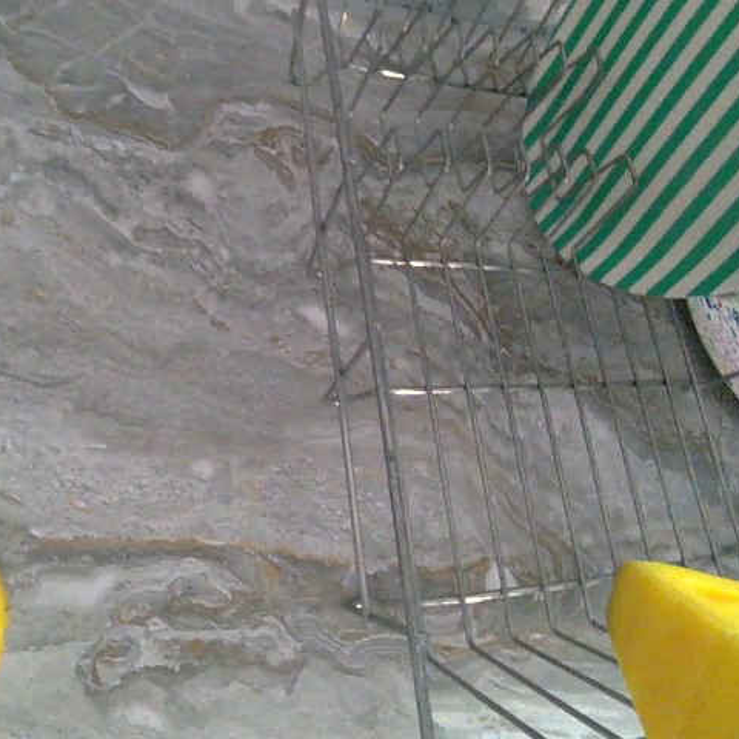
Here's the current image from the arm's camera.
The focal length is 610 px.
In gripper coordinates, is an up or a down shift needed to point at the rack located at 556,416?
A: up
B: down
B: down
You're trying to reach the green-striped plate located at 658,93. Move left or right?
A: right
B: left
A: right
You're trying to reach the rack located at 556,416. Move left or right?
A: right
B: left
A: right
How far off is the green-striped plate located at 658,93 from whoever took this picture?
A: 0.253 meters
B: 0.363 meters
B: 0.363 meters
